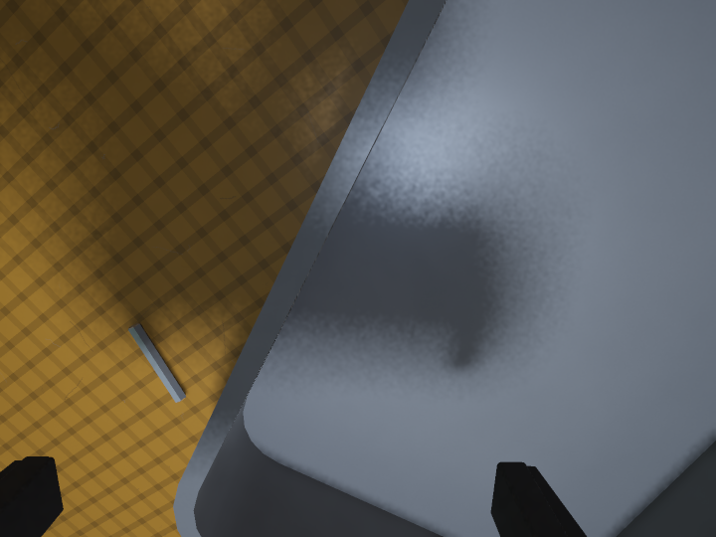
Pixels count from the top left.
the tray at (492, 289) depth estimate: 0.14 m.
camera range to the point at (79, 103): 0.14 m.
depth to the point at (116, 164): 0.14 m.
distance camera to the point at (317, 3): 0.12 m.
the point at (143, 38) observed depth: 0.13 m.
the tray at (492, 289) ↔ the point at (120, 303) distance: 0.14 m.
